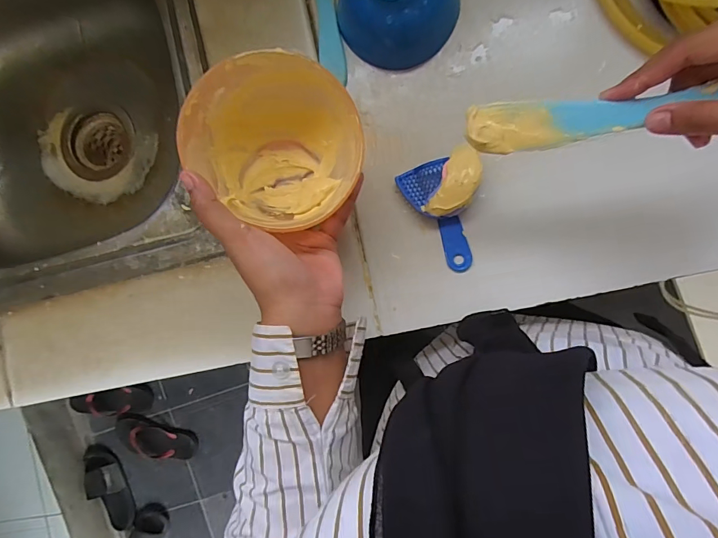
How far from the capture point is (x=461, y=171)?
345 mm

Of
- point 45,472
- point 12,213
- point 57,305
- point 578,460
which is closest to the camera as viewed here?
point 578,460

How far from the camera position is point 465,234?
0.374m

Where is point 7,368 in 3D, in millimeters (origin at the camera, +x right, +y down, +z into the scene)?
(-361, 103, 439)

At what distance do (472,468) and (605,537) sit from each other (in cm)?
4.4

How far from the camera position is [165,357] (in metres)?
0.427

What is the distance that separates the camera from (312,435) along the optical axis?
0.925 ft

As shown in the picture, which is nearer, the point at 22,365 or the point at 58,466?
the point at 22,365

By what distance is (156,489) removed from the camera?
4.177 ft

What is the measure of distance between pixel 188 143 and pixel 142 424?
1239mm

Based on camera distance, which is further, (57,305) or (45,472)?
(45,472)

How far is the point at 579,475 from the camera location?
14.4 centimetres

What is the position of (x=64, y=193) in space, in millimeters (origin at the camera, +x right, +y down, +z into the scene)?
(-383, -99, 555)

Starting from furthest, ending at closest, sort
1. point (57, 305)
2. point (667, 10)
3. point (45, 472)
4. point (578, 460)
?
point (45, 472)
point (57, 305)
point (667, 10)
point (578, 460)

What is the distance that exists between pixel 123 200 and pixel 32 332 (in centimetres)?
20.5

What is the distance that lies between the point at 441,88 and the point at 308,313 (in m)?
0.238

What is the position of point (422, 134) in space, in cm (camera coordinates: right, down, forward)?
(5.6, -11.9, 37.7)

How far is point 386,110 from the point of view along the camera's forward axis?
1.247ft

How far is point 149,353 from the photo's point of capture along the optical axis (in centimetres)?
42.6

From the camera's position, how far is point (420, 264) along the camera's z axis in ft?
1.250

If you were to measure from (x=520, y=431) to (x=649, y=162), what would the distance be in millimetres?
283

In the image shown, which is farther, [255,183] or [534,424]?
[255,183]

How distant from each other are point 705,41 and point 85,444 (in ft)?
5.215
